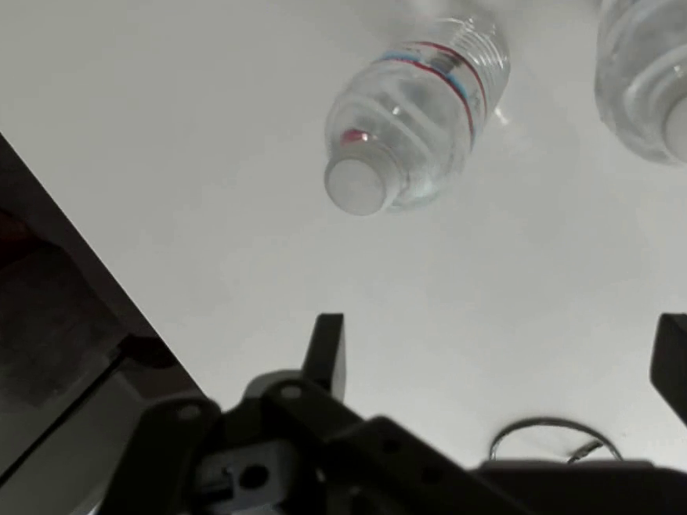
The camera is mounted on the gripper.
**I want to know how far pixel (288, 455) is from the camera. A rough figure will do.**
11 cm

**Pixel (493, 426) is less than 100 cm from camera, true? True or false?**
true

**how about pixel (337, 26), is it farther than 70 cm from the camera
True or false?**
false

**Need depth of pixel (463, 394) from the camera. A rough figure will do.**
52 cm

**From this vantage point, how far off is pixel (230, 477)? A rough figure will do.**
11 cm

